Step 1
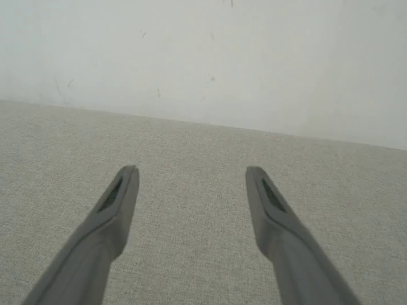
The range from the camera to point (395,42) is 51.3 cm.
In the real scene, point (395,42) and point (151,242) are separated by 55.4 cm, point to point.
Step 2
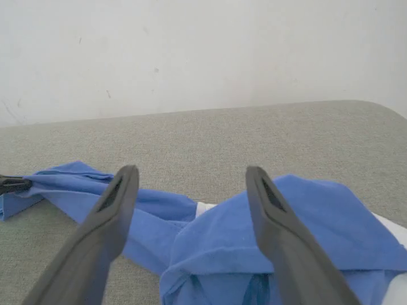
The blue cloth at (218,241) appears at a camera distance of 16.4 cm.
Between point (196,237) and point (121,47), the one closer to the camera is point (196,237).
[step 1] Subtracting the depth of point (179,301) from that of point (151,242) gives 3.8 cm.
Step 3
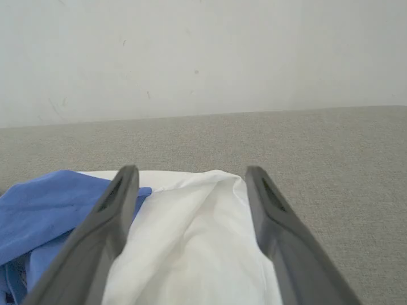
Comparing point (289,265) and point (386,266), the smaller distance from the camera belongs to point (289,265).
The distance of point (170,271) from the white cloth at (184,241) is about 2.8 cm.
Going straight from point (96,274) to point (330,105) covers 68.0 cm.
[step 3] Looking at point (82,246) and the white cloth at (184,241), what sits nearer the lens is point (82,246).
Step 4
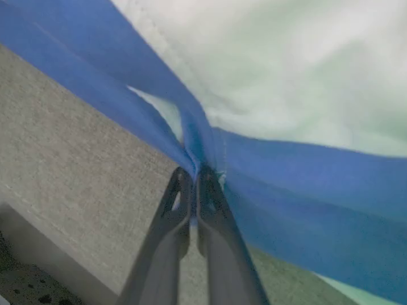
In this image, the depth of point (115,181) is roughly 11.8 cm.
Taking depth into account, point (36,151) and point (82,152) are 2.3 cm apart.
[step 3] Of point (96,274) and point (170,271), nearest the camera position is point (96,274).
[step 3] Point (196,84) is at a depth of 65.3 cm.
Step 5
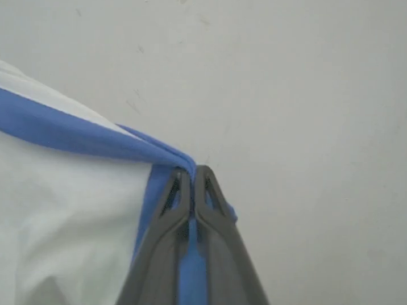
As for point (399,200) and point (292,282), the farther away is point (292,282).
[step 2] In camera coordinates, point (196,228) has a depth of 17.7 cm.
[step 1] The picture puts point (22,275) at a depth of 24.3 cm.
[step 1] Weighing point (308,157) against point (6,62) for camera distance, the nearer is point (308,157).
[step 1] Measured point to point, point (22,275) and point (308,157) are 38.4 cm apart.
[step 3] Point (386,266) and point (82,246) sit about 26.9 cm from each other.
